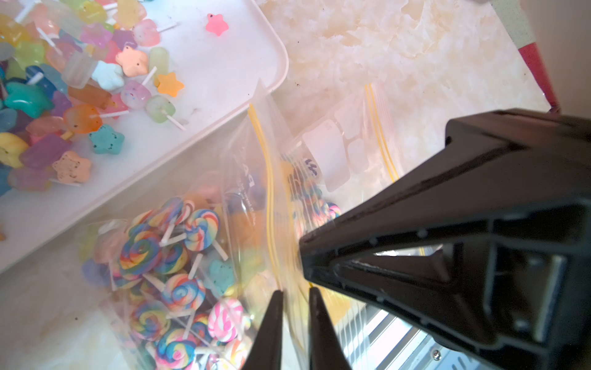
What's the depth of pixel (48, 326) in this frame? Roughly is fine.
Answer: 6 in
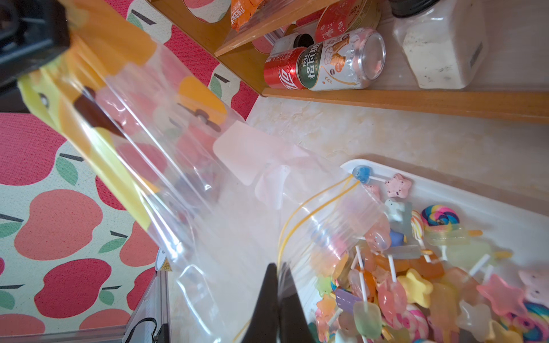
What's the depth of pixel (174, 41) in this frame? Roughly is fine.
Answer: 19 in
